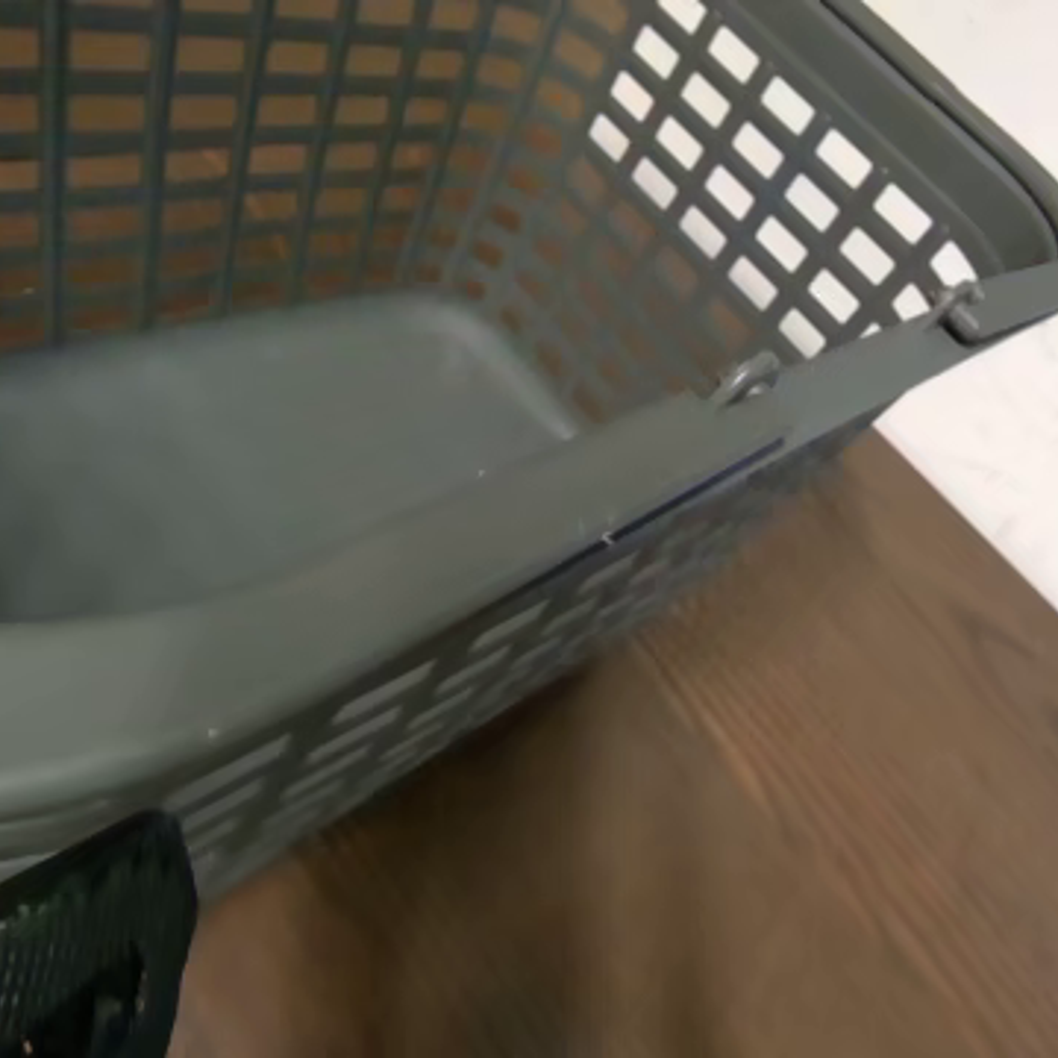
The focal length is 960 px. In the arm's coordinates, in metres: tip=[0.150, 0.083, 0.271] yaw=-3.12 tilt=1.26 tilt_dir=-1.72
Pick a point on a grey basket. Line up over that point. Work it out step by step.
Grey basket: pixel (686, 180)
Where the gripper would land: below the image
Gap right in the image ≈ 0.063 m
Gap up in the image ≈ 0.375 m
Image right, in the arm's axes = (cos(yaw), sin(yaw)) = (cos(-3.12), sin(-3.12)) = (-1.000, -0.022)
Image up, in the arm's axes = (-sin(yaw), cos(yaw)) = (0.022, -1.000)
Move = gap right × image right + gap up × image up = 0.063 × (-1.000, -0.022) + 0.375 × (0.022, -1.000) = (-0.055, -0.376) m
Target = tip + move = (0.150, 0.083) + (-0.055, -0.376) = (0.095, -0.293) m
Distance to move = √((-0.055)² + (-0.376)²) = 0.380 m
Already lined up (within 0.02 m)? 0.380 ≥ 0.02, so no
